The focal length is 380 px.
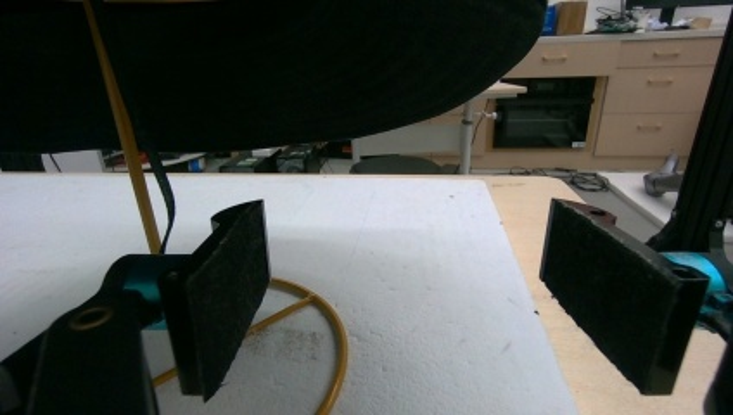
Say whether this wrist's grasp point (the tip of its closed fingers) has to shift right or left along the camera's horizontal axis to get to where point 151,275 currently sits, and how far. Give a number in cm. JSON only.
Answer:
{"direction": "left", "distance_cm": 5.0}

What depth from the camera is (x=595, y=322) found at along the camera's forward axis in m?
0.084

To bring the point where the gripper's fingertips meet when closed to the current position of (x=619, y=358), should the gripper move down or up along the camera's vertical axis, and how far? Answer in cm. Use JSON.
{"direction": "down", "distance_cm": 2.5}

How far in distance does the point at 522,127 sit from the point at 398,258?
2.632 m

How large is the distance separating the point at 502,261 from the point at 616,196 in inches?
89.80

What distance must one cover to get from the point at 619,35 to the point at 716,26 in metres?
0.665

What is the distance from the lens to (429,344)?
20.3 cm

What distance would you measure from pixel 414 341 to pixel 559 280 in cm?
12.5

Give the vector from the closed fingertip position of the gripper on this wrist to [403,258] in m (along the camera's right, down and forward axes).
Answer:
(0.020, 0.033, 0.178)

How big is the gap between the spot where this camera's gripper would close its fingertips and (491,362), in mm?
119

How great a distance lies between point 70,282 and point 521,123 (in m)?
2.745

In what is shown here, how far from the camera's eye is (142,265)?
0.074 m

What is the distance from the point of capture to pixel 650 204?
6.212ft

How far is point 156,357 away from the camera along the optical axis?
20.3cm

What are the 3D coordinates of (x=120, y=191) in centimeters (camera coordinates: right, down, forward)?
(-31.7, -2.0, 48.2)

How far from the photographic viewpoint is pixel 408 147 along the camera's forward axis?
2.056m

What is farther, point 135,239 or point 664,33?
point 664,33

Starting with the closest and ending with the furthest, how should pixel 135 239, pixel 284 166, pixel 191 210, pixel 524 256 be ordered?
pixel 524 256 → pixel 135 239 → pixel 191 210 → pixel 284 166

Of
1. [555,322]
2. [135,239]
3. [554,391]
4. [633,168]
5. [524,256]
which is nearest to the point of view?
[554,391]

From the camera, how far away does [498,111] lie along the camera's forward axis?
8.591 feet

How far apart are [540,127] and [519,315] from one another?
2.705 m

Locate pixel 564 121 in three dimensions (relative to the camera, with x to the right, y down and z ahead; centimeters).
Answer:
(136.5, -58.5, 257.3)

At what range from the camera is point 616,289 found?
0.252 ft

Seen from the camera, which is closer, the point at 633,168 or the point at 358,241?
the point at 358,241

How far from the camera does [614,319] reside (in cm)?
7.8

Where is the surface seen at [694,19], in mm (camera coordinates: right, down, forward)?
(2141, -1221, 2443)

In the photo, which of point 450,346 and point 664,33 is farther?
point 664,33
